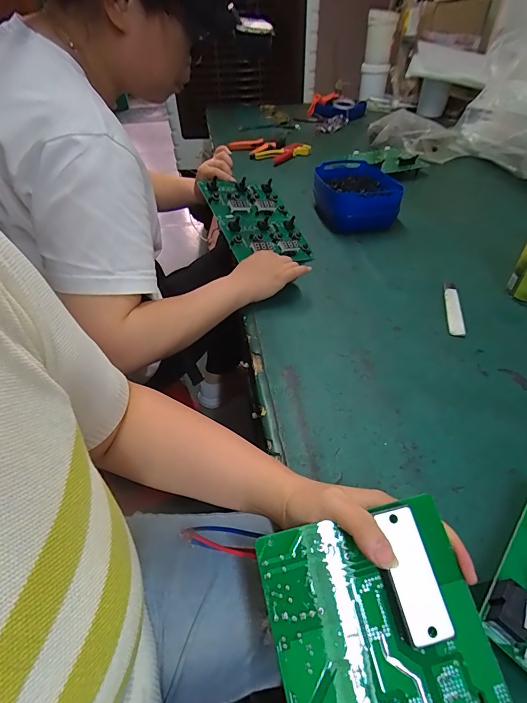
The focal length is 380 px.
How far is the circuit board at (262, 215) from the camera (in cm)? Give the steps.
Endpoints: (199, 182), (312, 259)
True size: about 25.6 cm
Size in pixels = sqrt((312 - 199)^2 + (259 - 182)^2) = 137 px
Depth = focal length * true size / size in pixels = 380 * 25.6 / 137 = 71.0 cm
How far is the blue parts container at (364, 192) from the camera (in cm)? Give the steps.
Endpoints: (313, 195), (403, 195)
True size: about 19.8 cm
Size in pixels = 403 - 313 = 90 px
Depth = focal length * true size / size in pixels = 380 * 19.8 / 90 = 83.6 cm
